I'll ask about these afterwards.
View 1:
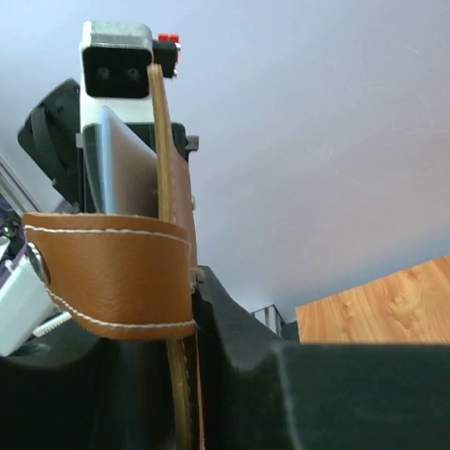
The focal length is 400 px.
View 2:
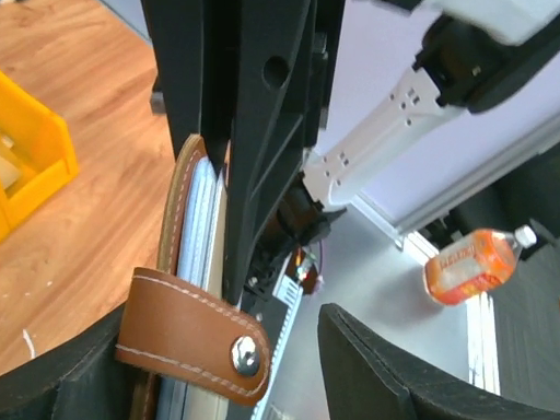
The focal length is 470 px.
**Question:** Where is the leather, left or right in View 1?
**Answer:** left

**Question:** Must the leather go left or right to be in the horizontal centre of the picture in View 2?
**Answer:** right

